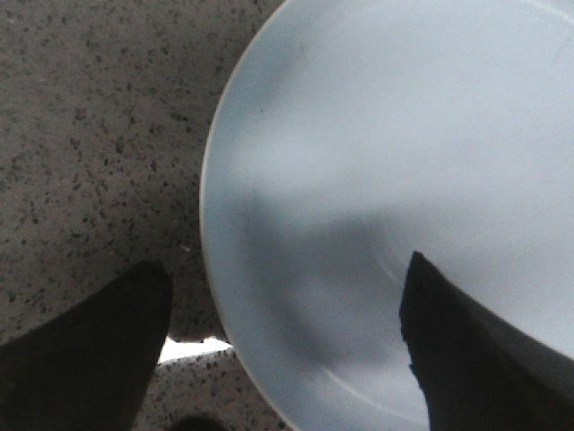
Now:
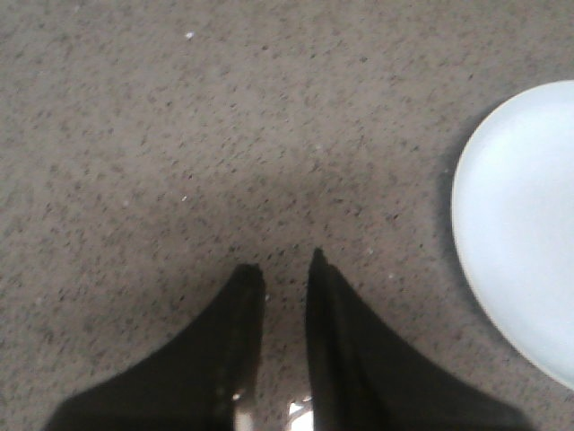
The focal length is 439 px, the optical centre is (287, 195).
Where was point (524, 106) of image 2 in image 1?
out of view
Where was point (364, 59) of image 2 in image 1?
out of view
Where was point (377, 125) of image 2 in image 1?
out of view
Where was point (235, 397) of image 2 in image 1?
on the gripper
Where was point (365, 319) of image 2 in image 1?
on the gripper
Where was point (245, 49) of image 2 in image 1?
out of view
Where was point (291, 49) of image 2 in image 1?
out of view
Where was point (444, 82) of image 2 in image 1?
out of view
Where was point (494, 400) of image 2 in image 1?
on the gripper
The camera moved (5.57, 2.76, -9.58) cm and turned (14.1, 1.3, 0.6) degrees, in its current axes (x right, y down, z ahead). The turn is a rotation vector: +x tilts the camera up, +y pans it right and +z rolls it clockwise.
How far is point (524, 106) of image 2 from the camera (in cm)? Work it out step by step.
Same point in image 1: out of view, so can't triangulate
Depth ≈ 25.9 cm
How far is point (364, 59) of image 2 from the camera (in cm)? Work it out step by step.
Same point in image 1: out of view, so can't triangulate
Depth ≈ 28.4 cm
